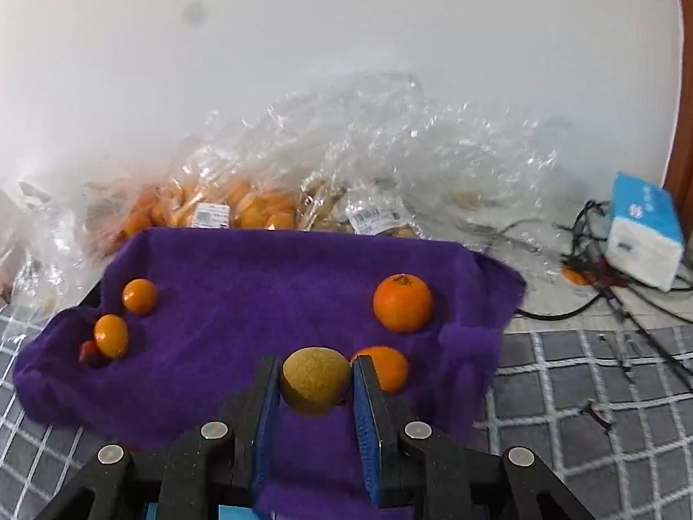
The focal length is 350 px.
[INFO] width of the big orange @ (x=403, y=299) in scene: 4.2 cm
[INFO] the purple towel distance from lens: 29.2 cm
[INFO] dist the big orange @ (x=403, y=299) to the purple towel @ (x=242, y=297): 13.9 cm
